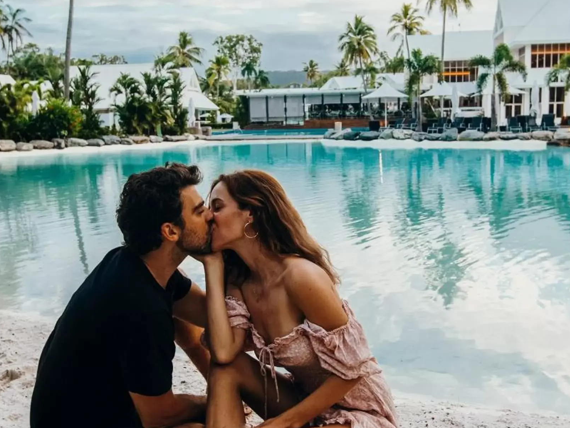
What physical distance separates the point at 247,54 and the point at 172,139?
4207 cm

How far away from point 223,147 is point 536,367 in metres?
28.0

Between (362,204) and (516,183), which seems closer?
(362,204)

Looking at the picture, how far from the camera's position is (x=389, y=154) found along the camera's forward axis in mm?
23593

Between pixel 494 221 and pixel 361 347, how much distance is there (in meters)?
8.04

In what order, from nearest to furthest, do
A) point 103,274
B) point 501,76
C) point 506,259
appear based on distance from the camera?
point 103,274, point 506,259, point 501,76

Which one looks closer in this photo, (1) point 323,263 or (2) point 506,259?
(1) point 323,263

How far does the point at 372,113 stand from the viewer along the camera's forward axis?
4312 cm

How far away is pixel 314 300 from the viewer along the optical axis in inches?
82.2

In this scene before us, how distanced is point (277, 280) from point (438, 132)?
29.2 meters

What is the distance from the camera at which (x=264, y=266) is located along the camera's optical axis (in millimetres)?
2243

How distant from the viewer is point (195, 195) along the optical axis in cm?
214

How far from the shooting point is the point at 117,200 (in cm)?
1236

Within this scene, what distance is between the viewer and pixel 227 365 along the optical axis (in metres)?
2.18

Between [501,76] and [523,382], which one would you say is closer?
[523,382]

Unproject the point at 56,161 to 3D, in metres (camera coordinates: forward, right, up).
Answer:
(22.55, -8.02, 1.85)

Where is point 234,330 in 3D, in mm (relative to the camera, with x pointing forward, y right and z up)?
(2187, -174, -400)

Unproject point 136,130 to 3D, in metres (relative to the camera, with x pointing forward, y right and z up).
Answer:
(32.12, -7.47, 4.19)

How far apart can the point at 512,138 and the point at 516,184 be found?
545 inches

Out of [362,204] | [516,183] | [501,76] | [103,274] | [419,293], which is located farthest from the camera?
[501,76]

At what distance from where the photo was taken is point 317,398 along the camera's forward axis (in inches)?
83.6

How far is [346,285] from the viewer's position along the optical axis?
20.6ft

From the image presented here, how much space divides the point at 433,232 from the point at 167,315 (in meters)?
7.33
